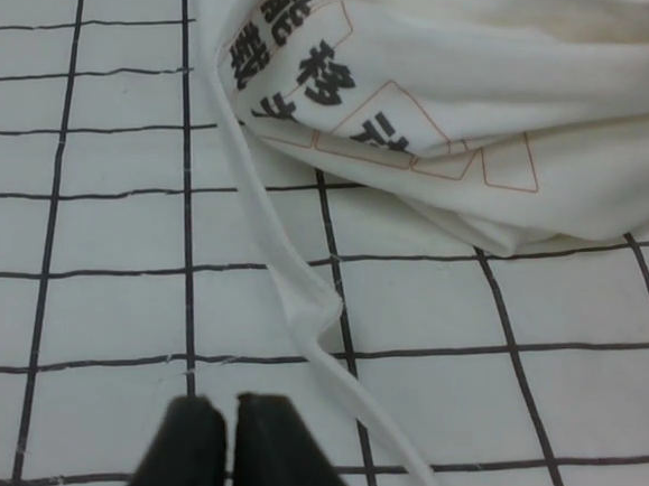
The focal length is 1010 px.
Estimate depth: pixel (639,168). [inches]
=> 12 inches
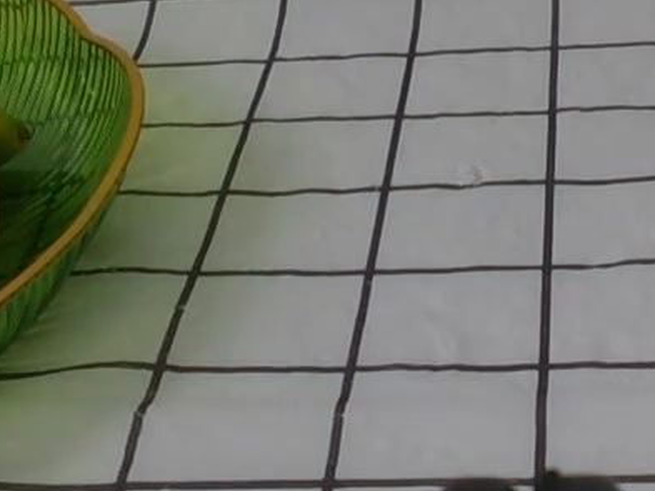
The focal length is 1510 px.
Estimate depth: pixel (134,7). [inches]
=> 21 inches
